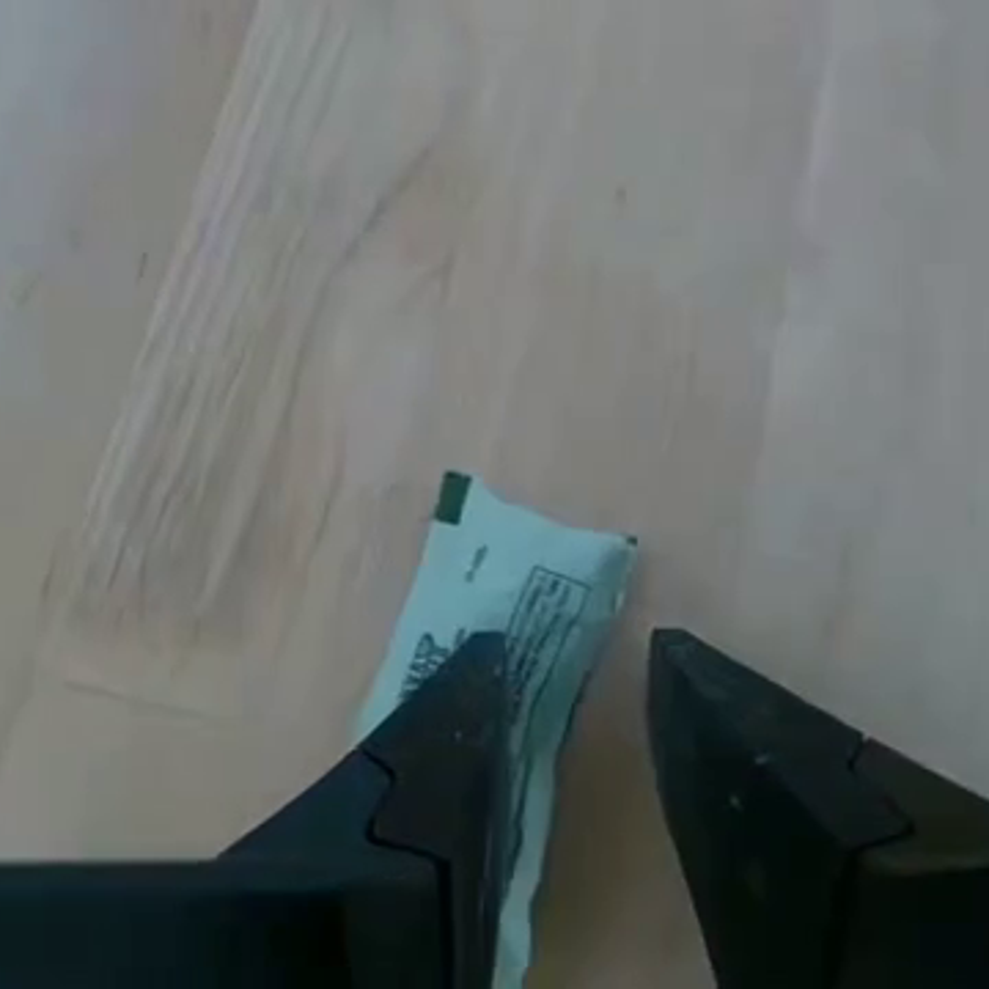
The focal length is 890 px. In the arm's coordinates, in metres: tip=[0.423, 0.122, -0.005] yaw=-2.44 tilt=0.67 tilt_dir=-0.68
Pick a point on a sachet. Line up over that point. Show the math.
Sachet: at (534, 586)
Going straight down, the gripper lands at: (572, 656)
Error right in the image ≈ -0.004 m
Error up in the image ≈ 0.007 m
Image right, in the arm's axes = (cos(yaw), sin(yaw)) = (cos(-2.44), sin(-2.44)) = (-0.764, -0.645)
Image up, in the arm's axes = (-sin(yaw), cos(yaw)) = (0.645, -0.764)
Move = error right × image right + error up × image up = -0.004 × (-0.764, -0.645) + 0.007 × (0.645, -0.764) = (0.008, -0.003) m
New position = tip + move = (0.423, 0.122) + (0.008, -0.003) = (0.431, 0.119) m
Length of the move = √(0.008² + (-0.003)²) = 0.009 m
Already lined up (within 0.02 m)? 0.009 < 0.02, so yes
